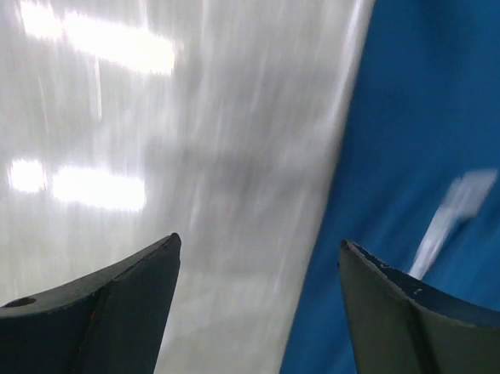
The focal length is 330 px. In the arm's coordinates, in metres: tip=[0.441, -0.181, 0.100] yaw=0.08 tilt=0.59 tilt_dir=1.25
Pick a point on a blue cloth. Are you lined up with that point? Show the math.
Blue cloth: at (447, 104)
Spot straight below the gripper: (233, 192)
Offset right in the image ≈ 0.143 m
Offset up in the image ≈ 0.058 m
Image right, in the arm's axes = (cos(yaw), sin(yaw)) = (cos(0.08), sin(0.08)) = (0.997, 0.080)
Image up, in the arm's axes = (-sin(yaw), cos(yaw)) = (-0.080, 0.997)
Move = offset right * image right + offset up * image up = 0.143 * (0.997, 0.080) + 0.058 * (-0.080, 0.997) = (0.138, 0.069) m
New position = tip + move = (0.441, -0.181) + (0.138, 0.069) = (0.579, -0.112) m
Distance to move = sqrt(0.138^2 + 0.069^2) = 0.154 m
Lined up (within 0.02 m)? 0.154 >= 0.02, so no
